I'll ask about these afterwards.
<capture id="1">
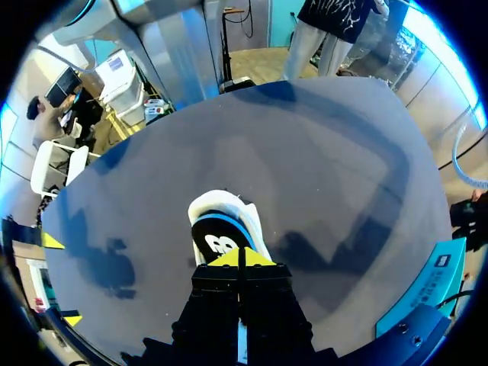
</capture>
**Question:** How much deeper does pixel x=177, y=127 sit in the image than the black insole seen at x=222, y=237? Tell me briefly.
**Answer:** by 16.8 cm

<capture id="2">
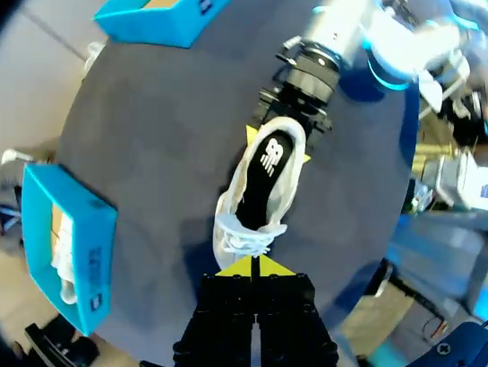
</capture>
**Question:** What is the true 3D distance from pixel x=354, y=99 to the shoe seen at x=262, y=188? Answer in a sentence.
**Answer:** It's about 30.4 cm.

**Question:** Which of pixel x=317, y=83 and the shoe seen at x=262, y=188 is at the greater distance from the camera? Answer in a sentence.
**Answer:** The farther one is the shoe seen at x=262, y=188.

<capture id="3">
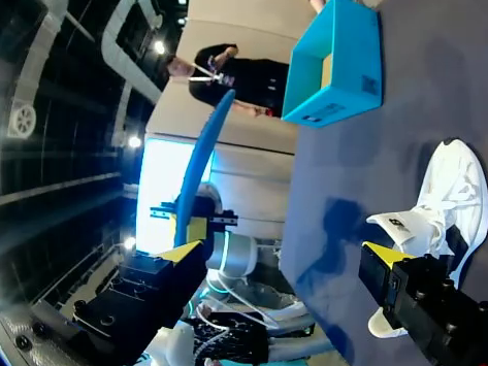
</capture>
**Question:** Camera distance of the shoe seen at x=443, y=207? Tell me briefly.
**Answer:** 16.1 cm or so.

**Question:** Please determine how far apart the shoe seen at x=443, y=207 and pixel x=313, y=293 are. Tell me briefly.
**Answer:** 57.7 cm

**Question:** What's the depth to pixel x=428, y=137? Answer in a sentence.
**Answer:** The camera is 26.4 cm from pixel x=428, y=137.

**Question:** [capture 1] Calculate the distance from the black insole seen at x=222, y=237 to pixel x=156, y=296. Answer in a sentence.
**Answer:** They're about 21.9 cm apart.

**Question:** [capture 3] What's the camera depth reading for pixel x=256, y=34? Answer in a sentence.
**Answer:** It's roughly 208.0 cm from the lens.

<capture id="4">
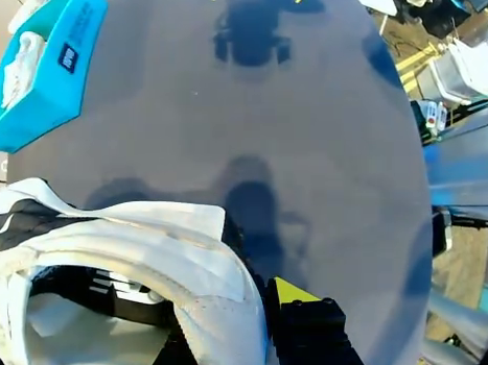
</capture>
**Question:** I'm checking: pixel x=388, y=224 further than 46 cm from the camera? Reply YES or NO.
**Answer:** NO

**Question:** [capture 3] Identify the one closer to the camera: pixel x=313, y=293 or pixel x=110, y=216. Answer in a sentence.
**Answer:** Pixel x=313, y=293 is in front.

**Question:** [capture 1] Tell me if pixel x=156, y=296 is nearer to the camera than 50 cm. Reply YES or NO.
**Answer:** YES

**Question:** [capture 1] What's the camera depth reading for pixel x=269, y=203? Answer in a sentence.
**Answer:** The camera is 25.6 cm from pixel x=269, y=203.

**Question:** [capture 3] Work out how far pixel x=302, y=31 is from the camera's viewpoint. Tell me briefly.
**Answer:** 201.9 cm, roughly.

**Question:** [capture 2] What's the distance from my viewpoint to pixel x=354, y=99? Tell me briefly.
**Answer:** Roughly 35.5 cm from the viewpoint.

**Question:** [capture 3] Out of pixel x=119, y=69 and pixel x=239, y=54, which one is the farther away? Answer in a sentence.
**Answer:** Pixel x=119, y=69 is deeper.

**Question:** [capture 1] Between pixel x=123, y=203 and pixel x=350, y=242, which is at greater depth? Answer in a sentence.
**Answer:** I'd go with pixel x=123, y=203.

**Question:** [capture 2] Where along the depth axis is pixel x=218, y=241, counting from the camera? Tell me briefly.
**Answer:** Maybe 31.4 cm.

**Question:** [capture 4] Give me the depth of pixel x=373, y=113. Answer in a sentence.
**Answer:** It's roughly 32.4 cm from the lens.

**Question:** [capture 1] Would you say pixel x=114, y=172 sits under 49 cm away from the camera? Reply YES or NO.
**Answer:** YES

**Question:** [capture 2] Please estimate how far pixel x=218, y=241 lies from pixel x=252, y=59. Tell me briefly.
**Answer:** roughly 38.0 cm

